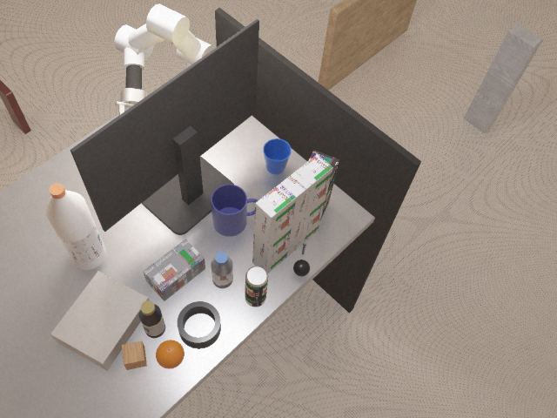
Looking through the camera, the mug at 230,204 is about 159 cm away.
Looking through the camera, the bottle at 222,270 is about 140 cm away.
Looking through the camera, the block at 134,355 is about 134 cm away.
